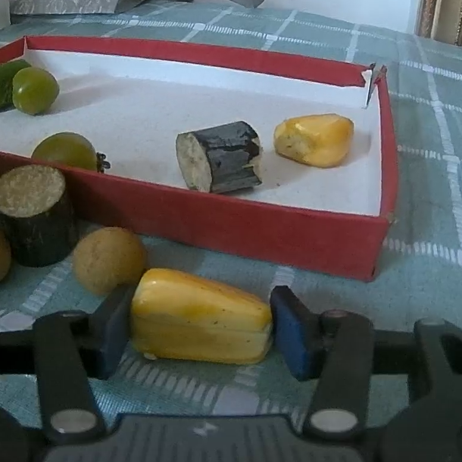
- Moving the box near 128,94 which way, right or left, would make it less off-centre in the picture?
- Right
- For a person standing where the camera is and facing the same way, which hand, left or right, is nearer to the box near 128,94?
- Left
